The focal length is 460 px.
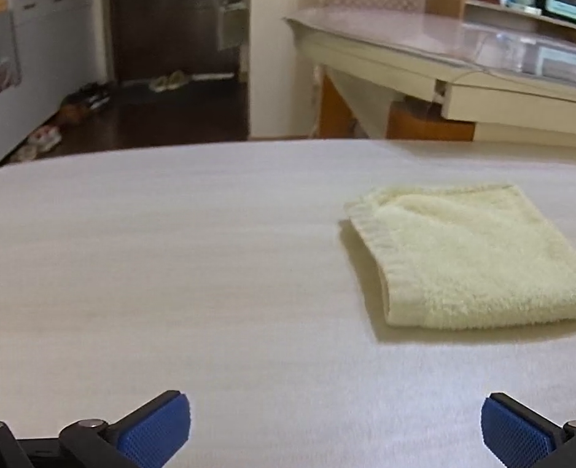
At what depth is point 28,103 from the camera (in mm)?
2137

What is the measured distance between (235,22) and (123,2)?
1.03m

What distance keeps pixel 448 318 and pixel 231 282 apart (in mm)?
126

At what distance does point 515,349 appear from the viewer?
218 mm

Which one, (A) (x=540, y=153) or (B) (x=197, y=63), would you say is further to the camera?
(B) (x=197, y=63)

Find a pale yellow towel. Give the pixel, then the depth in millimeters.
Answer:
[474,260], 256 millimeters

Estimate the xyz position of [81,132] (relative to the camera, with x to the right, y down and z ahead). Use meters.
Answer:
(-1.208, -0.607, 2.452)

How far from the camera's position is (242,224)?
0.33 m

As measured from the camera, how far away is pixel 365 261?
0.29m

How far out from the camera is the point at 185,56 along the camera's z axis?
10.443ft

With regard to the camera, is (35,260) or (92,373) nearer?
(92,373)

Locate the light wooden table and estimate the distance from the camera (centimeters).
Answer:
(148, 273), 27.9 centimeters

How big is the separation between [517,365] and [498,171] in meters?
0.27

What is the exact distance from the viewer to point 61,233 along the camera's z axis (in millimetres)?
323

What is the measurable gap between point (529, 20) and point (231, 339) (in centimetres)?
205.8

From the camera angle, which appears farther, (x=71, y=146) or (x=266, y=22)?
(x=71, y=146)

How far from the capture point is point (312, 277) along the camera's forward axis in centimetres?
27.5

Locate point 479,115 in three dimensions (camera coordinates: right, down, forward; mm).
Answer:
(211, -138, 473)

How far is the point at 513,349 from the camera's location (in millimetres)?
219
